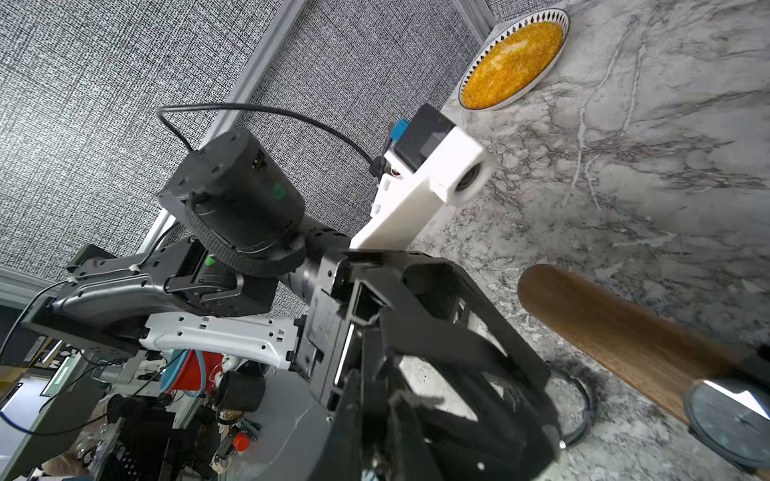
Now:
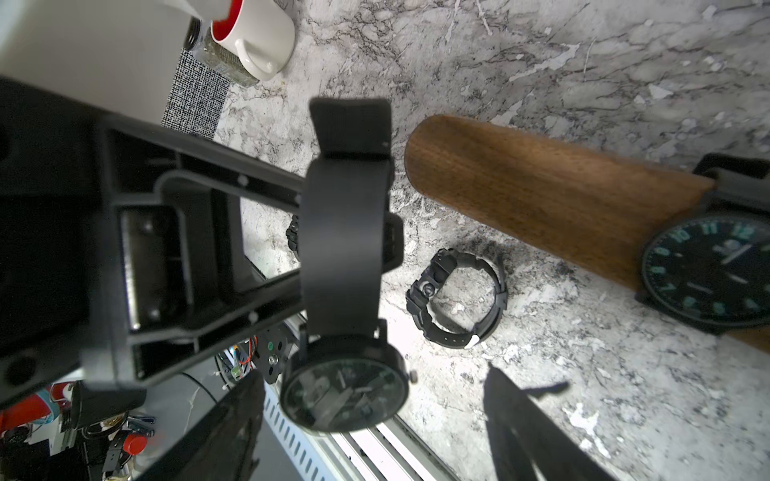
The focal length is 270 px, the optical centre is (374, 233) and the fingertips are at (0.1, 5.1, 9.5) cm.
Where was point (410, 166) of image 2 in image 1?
[521, 291]
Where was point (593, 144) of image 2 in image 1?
[688, 312]
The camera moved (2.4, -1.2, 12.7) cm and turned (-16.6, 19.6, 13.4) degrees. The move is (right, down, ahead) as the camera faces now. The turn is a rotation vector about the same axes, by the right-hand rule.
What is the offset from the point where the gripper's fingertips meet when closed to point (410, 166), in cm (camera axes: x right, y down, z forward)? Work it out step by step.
In image 1: (521, 291)
Lens distortion: small, but non-square pixels can throw off triangulation
Estimated depth ~ 17.7 cm
Right of the camera ~ 2.3 cm
Down from the camera ~ -4.1 cm
From the fingertips = (right, down, depth) - fingertips = (2.3, -4.1, 17.7) - (0.1, 5.1, 9.5) = (2.2, -9.2, 8.2) cm
Between the fingers? no
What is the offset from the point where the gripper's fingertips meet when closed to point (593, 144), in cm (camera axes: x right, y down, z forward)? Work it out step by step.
In image 1: (688, 312)
Lens distortion: small
With the camera's turn undone = (688, 312) rotated by (16.6, -19.6, -13.4) degrees = (527, 176)
Disparity in x = 527 - 593 = -66 px
Pixels from centre = 527 - 374 = 153 px
Depth = (focal length * move right - pixels from centre * move ahead) / disparity = (270 * 2.4 - 153 * 12.7) / (-66) = (648 - 1943.1) / (-66) = -1295.1 / (-66) = 19.6 cm
Right of the camera ~ 16.0 cm
Down from the camera ~ -6.0 cm
From the fingertips = (right, down, depth) - fingertips = (16.0, -6.0, 19.6) - (0.1, 5.1, 9.5) = (15.9, -11.1, 10.1) cm
Between the fingers? no
